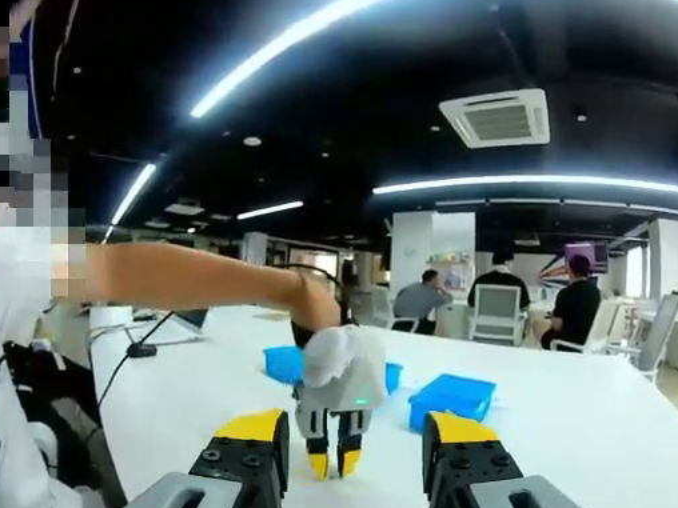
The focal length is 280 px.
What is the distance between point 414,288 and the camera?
3172mm

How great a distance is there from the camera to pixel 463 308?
305.5 centimetres

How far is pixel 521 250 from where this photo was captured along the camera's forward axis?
4.559 m

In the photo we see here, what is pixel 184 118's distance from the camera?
268.5 centimetres

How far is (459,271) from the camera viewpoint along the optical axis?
3.878 meters

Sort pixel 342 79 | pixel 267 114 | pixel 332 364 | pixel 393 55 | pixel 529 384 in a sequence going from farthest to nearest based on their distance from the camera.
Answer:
pixel 267 114 > pixel 342 79 > pixel 393 55 > pixel 529 384 > pixel 332 364

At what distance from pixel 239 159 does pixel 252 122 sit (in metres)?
1.021

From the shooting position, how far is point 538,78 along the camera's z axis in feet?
5.035

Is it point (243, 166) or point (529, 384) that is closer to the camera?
point (529, 384)

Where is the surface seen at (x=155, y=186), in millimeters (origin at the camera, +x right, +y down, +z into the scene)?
(-3477, -1379, 4440)

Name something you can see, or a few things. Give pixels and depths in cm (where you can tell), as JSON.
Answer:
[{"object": "cable", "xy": [135, 350]}, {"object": "table", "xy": [563, 454], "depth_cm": 23.3}]

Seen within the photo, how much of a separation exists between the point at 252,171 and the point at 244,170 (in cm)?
13.0

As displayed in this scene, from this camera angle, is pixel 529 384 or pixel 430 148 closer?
pixel 529 384

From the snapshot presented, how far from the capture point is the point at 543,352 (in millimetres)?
809

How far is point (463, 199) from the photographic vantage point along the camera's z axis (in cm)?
466.4

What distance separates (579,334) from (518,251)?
3.609 metres

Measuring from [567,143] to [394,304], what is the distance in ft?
9.308

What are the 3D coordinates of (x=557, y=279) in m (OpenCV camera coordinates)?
(3.984, 0.354, 4.030)
